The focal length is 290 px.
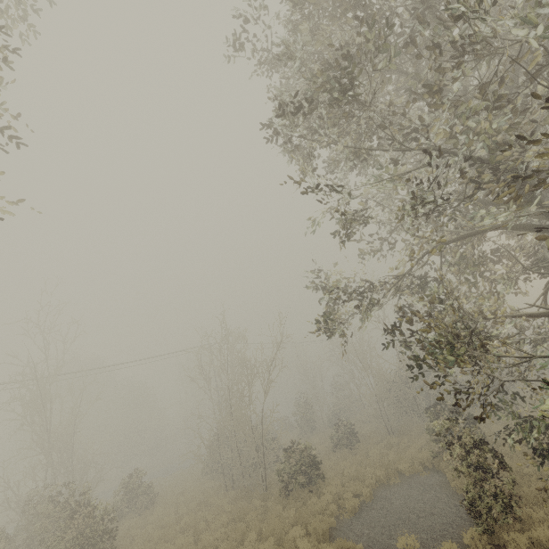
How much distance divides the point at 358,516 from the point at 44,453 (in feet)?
69.2

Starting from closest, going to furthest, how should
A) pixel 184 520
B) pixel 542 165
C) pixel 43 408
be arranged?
pixel 542 165 → pixel 184 520 → pixel 43 408

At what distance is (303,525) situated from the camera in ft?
36.7

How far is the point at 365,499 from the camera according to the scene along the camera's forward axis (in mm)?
12666

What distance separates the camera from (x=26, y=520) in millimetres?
18546

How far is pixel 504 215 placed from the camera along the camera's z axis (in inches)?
190

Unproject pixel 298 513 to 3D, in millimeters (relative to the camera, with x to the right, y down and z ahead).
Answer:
(992, 9979, 11902)

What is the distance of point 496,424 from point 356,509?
1114 cm

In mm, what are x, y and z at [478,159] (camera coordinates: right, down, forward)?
(3858, -2170, 5395)

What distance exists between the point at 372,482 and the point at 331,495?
259 cm

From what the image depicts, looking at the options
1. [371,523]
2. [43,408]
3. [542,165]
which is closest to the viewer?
[542,165]

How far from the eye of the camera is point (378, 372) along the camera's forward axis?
21.7m

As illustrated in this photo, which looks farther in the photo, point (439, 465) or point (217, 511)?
point (217, 511)

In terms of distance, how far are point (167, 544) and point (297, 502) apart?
19.7 feet

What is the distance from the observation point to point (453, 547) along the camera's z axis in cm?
737

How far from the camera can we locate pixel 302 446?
1541 cm

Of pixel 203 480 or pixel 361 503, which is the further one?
pixel 203 480

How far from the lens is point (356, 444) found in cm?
2067

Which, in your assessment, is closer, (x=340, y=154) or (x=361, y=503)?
(x=340, y=154)

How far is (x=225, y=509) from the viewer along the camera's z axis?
15233 millimetres

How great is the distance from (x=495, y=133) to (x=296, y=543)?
12684mm

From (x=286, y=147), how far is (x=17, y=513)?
89.4 feet
